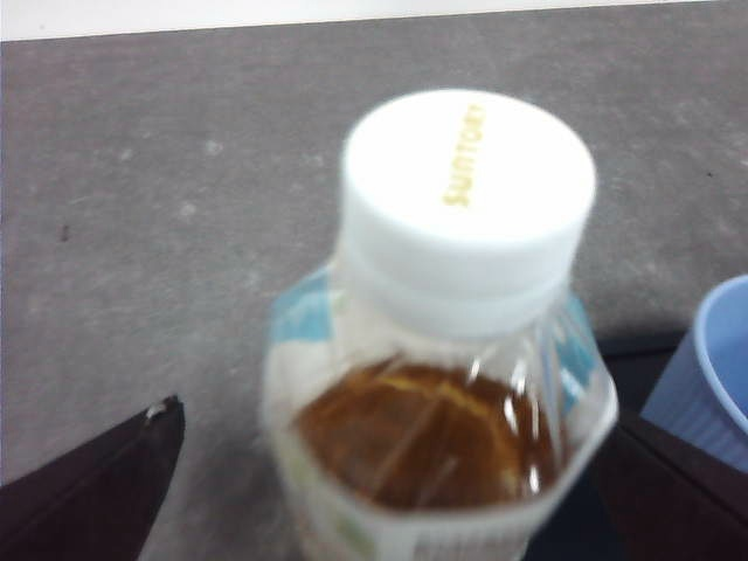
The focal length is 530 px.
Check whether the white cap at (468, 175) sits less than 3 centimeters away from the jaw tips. no
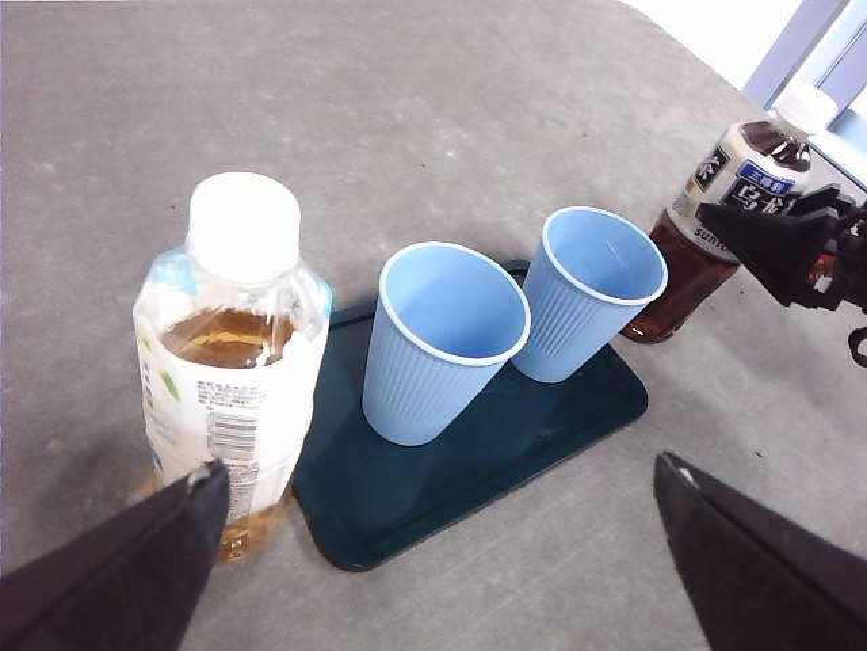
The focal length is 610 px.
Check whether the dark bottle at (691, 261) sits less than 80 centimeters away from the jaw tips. yes
